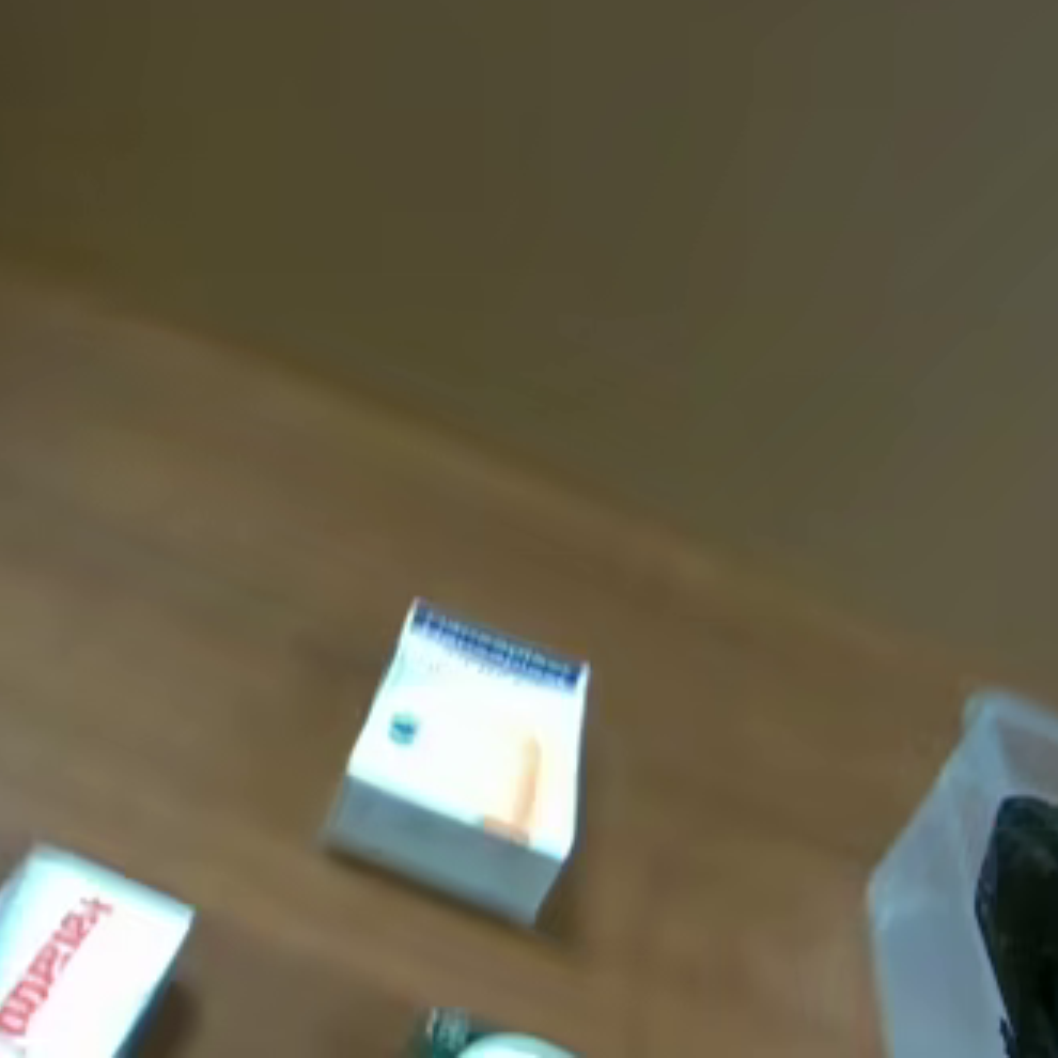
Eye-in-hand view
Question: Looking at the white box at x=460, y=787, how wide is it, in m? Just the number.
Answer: 0.078

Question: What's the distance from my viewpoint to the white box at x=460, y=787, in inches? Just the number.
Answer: 13.6

